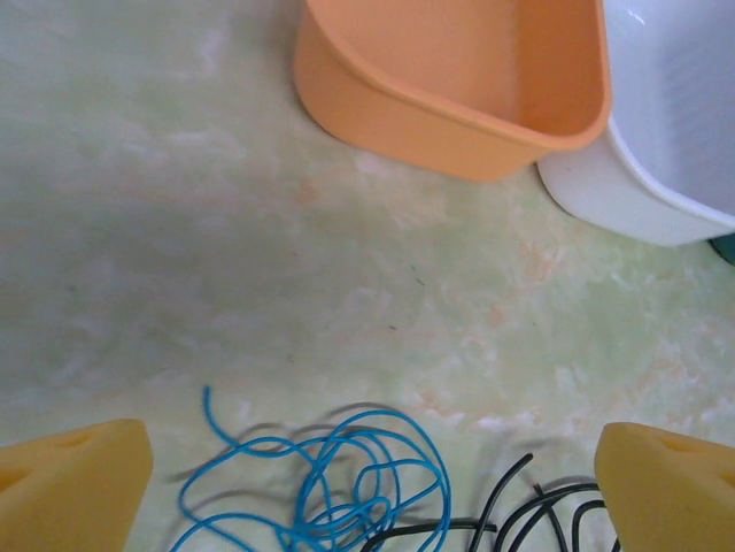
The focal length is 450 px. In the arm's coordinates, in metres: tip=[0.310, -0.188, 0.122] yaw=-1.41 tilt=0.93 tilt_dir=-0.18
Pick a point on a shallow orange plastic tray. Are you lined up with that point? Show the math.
Shallow orange plastic tray: at (467, 89)
Where the gripper would land if it went straight down: (268, 425)
Offset right in the image ≈ 0.105 m
Offset up in the image ≈ 0.201 m
Image right, in the arm's axes = (cos(yaw), sin(yaw)) = (cos(-1.41), sin(-1.41)) = (0.160, -0.987)
Image up, in the arm's axes = (-sin(yaw), cos(yaw)) = (0.987, 0.160)
Move = offset right × image right + offset up × image up = 0.105 × (0.160, -0.987) + 0.201 × (0.987, 0.160) = (0.215, -0.071) m
Goal = tip + move = (0.310, -0.188) + (0.215, -0.071) = (0.525, -0.259) m
Distance to move = √(0.215² + (-0.071)²) = 0.226 m
Lined up (within 0.02 m)? 0.226 ≥ 0.02, so no
